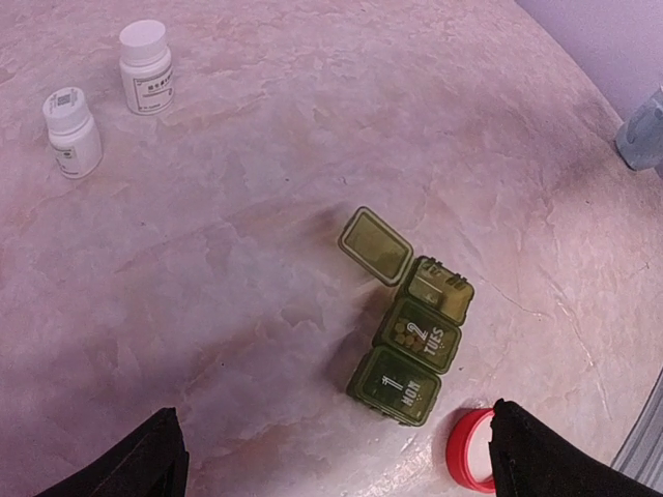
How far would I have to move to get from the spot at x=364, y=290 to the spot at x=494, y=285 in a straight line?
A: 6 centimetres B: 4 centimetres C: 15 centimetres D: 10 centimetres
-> D
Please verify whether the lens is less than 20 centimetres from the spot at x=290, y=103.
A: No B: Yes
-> A
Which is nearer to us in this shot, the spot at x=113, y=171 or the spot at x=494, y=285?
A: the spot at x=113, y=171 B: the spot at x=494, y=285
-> A
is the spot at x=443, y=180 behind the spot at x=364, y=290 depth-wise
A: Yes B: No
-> A
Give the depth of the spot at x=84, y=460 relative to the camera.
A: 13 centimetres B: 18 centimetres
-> A
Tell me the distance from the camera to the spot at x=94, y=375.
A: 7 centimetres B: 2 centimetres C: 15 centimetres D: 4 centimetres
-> C
